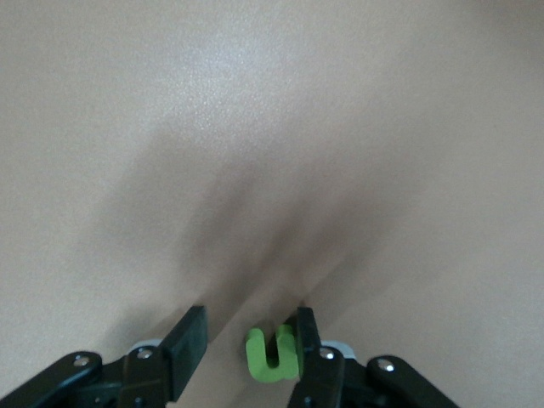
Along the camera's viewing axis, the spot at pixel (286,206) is 15 cm out.
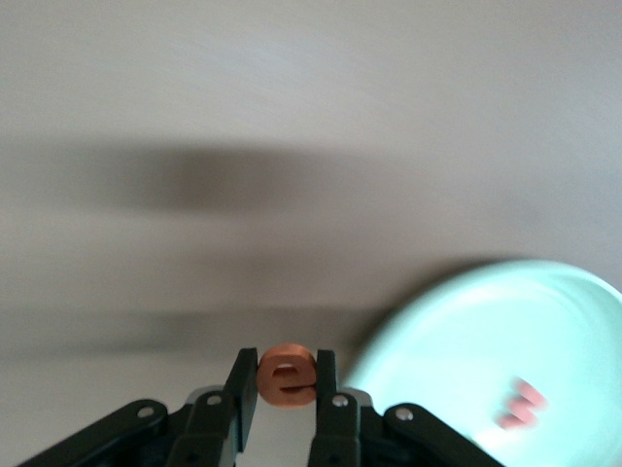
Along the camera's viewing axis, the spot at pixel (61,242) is 18 cm out.
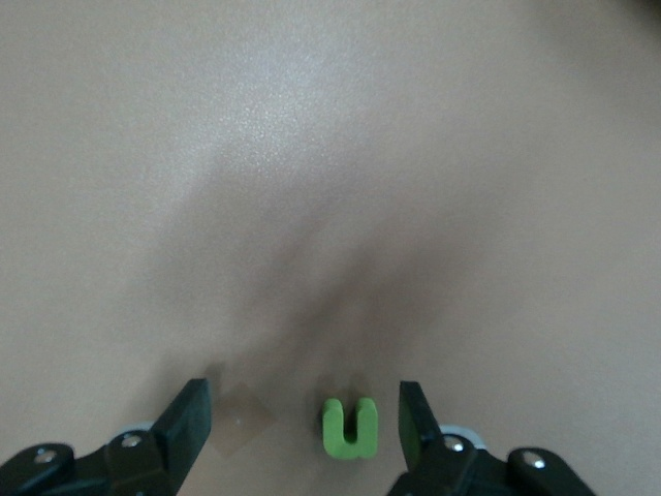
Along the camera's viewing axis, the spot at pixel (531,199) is 16 cm out.
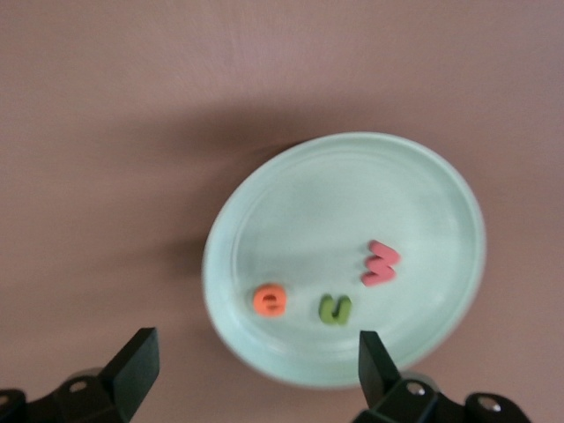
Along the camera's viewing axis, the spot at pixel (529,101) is 24 cm out.
